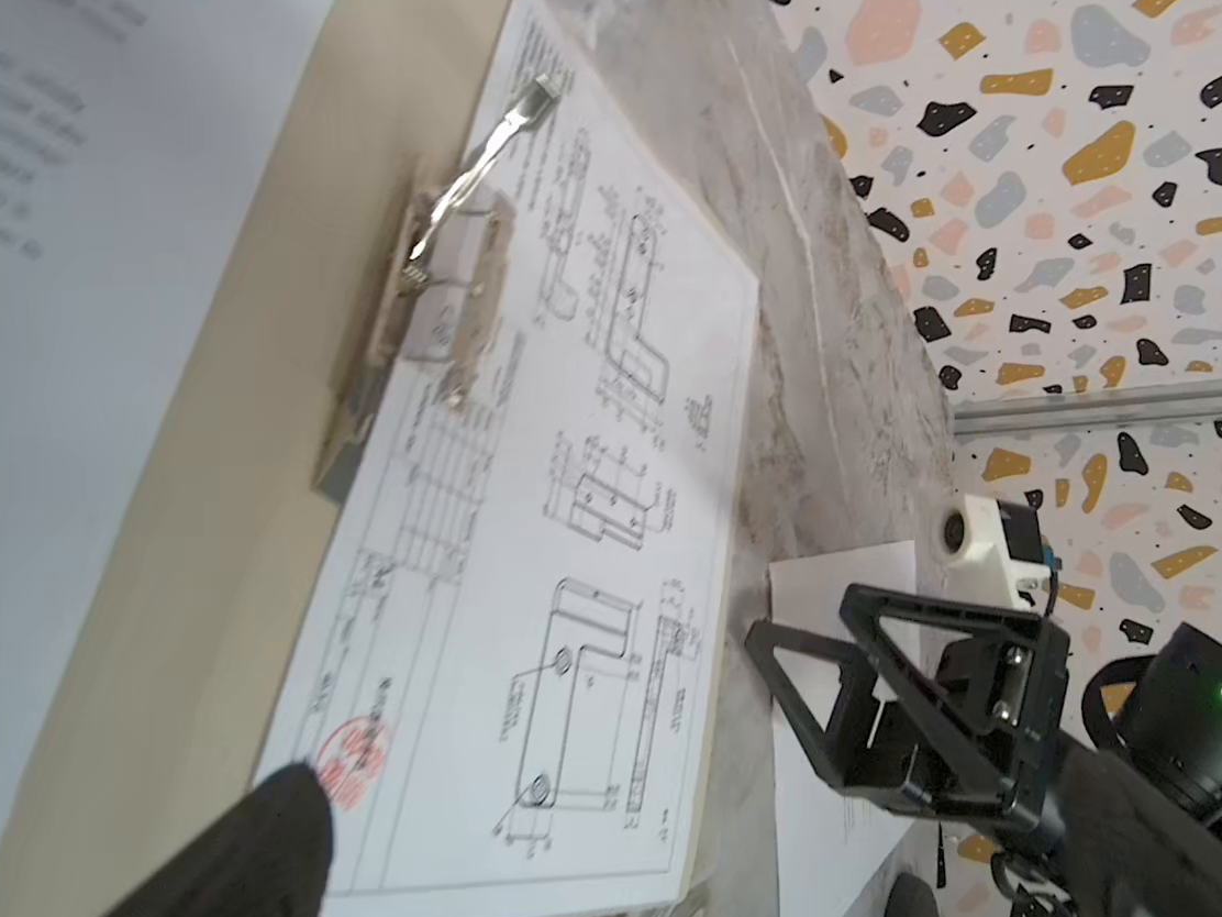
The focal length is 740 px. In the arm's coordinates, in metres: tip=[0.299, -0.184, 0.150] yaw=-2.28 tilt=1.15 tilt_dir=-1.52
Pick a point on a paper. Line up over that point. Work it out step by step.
Paper: pixel (496, 697)
Where the gripper would land: (156, 710)
Error right in the picture ≈ 0.101 m
Error up in the picture ≈ -0.011 m
Picture right, in the arm's axes = (cos(yaw), sin(yaw)) = (cos(-2.28), sin(-2.28)) = (-0.651, -0.759)
Picture up, in the arm's axes = (-sin(yaw), cos(yaw)) = (0.759, -0.651)
Move = error right · picture right + error up · picture up = 0.101 · (-0.651, -0.759) + (-0.011) · (0.759, -0.651) = (-0.074, -0.069) m
Goal = tip + move = (0.299, -0.184) + (-0.074, -0.069) = (0.225, -0.253) m
Length of the move = √((-0.074)² + (-0.069)²) = 0.101 m
Lined up already (within 0.02 m)? 0.101 ≥ 0.02, so no
